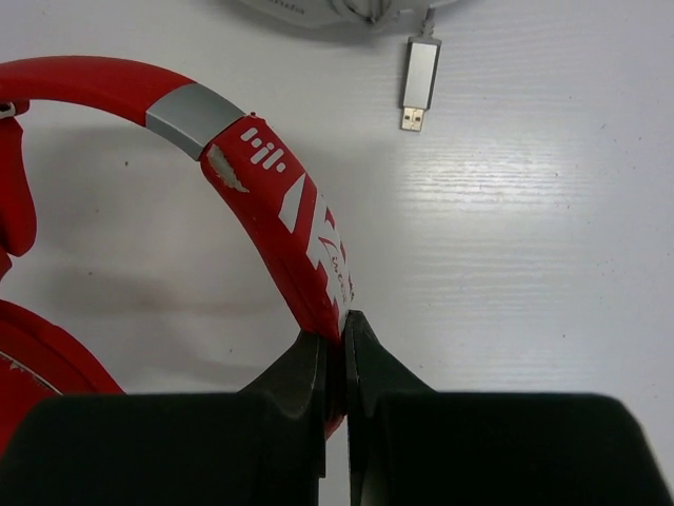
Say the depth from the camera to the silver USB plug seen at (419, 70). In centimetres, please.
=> 22.1 centimetres.
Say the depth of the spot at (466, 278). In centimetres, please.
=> 24.8 centimetres.
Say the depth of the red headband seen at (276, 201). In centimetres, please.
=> 9.9 centimetres.
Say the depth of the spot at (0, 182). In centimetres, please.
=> 12.8 centimetres.
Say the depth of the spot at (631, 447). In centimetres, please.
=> 3.1 centimetres.
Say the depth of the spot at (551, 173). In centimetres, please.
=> 23.4 centimetres.
